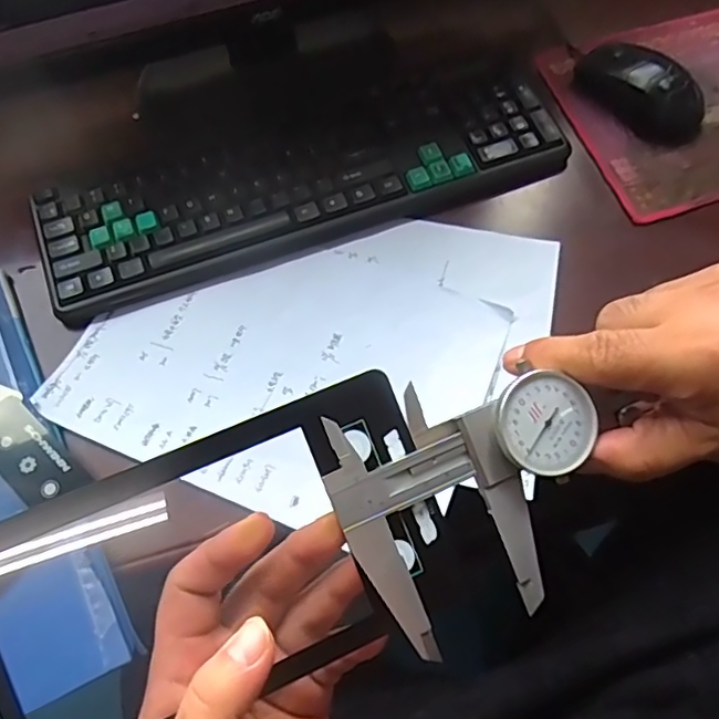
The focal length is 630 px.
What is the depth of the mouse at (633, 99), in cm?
54.2
